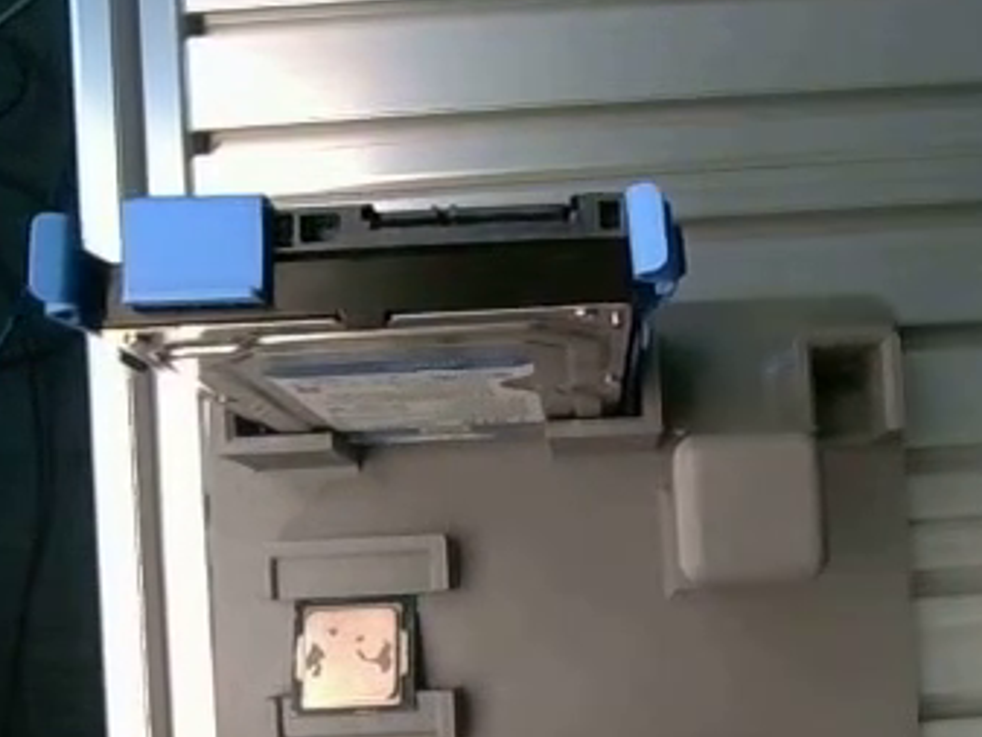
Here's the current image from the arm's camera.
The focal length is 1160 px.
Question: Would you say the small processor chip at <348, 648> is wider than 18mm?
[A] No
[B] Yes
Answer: B

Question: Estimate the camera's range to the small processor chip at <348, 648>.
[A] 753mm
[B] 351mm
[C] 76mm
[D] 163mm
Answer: B

